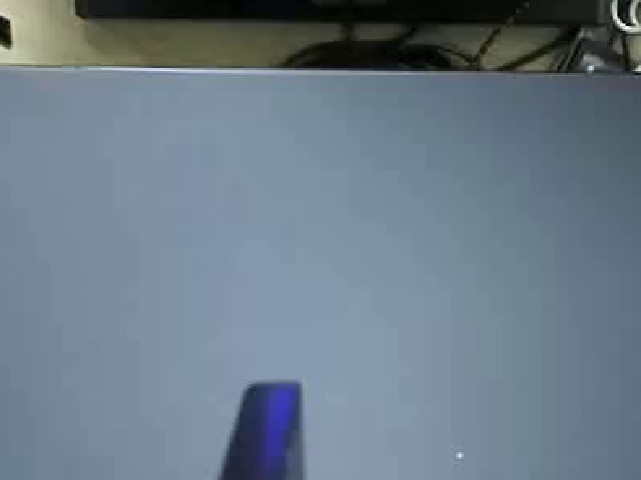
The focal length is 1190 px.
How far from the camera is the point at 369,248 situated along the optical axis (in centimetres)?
63.9

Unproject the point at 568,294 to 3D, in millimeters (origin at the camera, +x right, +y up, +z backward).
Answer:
(136, -30, -642)

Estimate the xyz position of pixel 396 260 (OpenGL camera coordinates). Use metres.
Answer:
(0.042, -0.011, -0.640)

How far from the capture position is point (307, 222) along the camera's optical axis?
63.8cm

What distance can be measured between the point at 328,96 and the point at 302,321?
0.121 metres

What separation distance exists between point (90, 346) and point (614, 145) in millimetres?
301

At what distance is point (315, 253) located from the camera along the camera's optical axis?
2.097ft

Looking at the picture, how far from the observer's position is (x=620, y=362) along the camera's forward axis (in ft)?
2.115

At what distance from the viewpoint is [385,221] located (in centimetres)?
63.8

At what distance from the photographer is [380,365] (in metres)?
0.644

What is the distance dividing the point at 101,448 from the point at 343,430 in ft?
0.427

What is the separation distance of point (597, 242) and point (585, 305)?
0.035 m

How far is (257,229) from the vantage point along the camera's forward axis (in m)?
0.638

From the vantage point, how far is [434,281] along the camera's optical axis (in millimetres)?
641

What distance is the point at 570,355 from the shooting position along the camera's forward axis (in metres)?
0.644

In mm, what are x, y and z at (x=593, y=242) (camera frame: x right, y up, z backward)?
(149, -1, -639)
